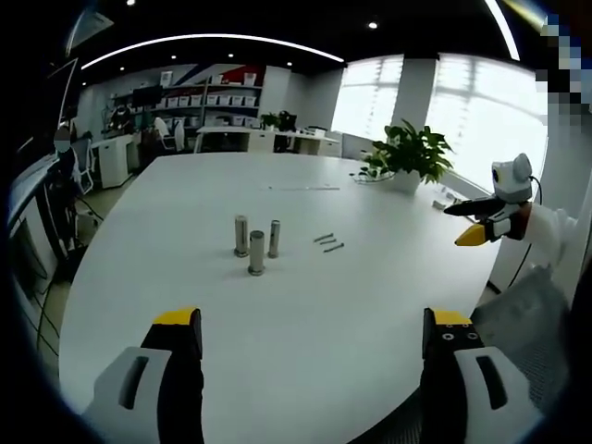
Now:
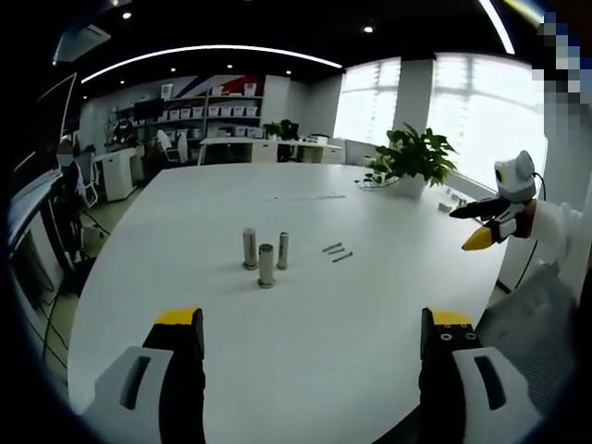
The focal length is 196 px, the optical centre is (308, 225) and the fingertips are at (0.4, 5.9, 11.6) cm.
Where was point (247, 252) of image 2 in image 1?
[238, 239]
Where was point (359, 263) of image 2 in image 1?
[351, 254]
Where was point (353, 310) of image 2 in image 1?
[344, 301]
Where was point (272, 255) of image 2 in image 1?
[262, 242]
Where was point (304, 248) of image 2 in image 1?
[296, 237]
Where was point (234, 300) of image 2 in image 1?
[225, 287]
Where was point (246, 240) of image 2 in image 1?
[238, 227]
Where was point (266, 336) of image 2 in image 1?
[256, 323]
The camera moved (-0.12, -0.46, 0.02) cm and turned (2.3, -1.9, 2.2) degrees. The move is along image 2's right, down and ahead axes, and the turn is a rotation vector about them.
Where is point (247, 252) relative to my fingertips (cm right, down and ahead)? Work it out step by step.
Match in image 1: (238, 239)
Lens distortion: small
Without the rotation = (238, 239) rotated by (-2.3, 1.9, -2.2) degrees = (246, 249)
Parallax in y = 249 - 252 = -3 px, too small to triangulate
Depth ≈ 28.9 cm
Right of the camera ≈ -9.4 cm
Down from the camera ≈ 4.2 cm
Offset = (right, down, depth) - fingertips = (-9.4, 4.2, 28.9) - (0.4, 5.9, 11.6) = (-9.8, -1.7, 17.3) cm
If I closed now, would that point be between the fingertips? no
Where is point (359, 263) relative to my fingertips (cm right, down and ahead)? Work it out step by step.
Match in image 1: (351, 254)
Lens distortion: small
Without the rotation = (351, 254) rotated by (-2.3, 1.9, -2.2) degrees = (359, 261)
Parallax in y = 261 - 263 = -2 px, too small to triangulate
Depth ≈ 35.2 cm
Right of the camera ≈ 9.4 cm
Down from the camera ≈ 6.9 cm
Offset = (right, down, depth) - fingertips = (9.4, 6.9, 35.2) - (0.4, 5.9, 11.6) = (9.0, 1.0, 23.6) cm
If I closed now, would that point be between the fingertips? no
